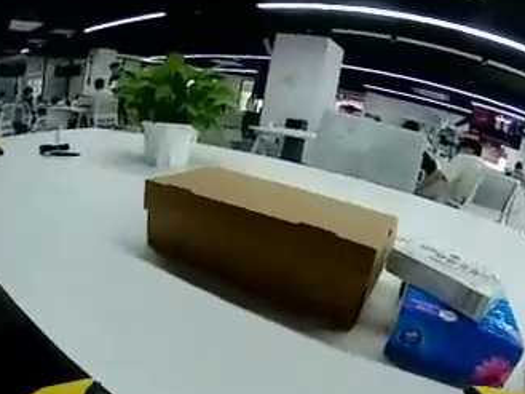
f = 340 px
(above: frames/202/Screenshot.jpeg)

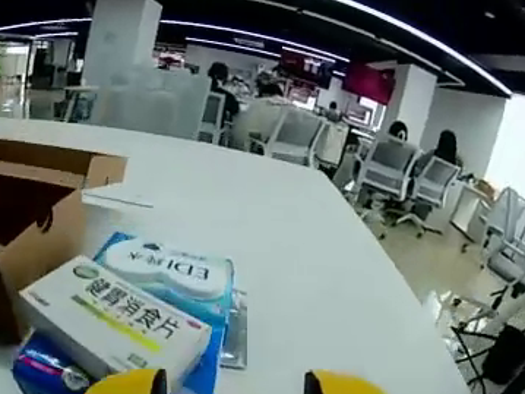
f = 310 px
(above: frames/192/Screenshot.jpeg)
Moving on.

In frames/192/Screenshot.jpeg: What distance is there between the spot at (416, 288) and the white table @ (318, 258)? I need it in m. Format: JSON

{"result_m": 2.13}

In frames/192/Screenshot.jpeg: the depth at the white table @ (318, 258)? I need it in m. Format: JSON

{"result_m": 0.49}

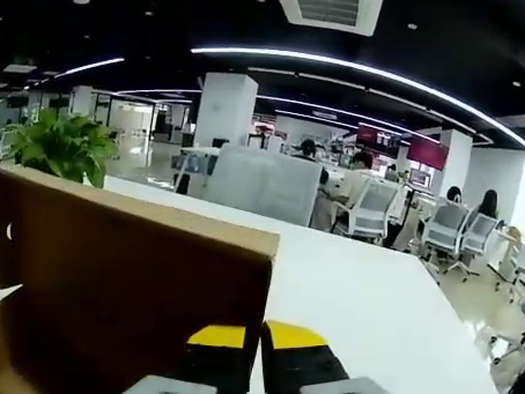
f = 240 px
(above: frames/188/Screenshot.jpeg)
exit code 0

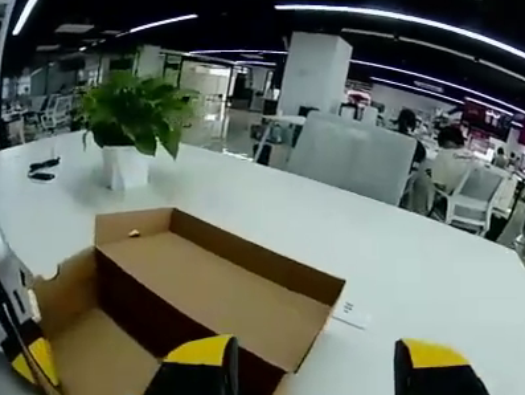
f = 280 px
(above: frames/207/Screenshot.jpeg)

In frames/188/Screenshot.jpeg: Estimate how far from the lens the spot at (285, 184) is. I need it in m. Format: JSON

{"result_m": 0.99}

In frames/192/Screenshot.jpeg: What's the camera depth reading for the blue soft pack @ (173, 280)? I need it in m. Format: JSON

{"result_m": 0.24}

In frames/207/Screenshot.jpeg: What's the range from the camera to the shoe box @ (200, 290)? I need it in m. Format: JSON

{"result_m": 0.29}

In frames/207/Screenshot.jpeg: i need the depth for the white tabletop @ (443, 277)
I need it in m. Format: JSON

{"result_m": 0.49}

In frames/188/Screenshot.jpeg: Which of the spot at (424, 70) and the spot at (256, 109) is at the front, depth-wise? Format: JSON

{"result": "spot at (424, 70)"}

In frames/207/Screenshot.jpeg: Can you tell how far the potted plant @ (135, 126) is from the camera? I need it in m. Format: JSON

{"result_m": 0.63}

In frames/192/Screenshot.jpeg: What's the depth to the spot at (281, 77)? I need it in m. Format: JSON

{"result_m": 3.35}

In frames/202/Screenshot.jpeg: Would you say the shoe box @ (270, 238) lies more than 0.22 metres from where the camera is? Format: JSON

{"result": true}

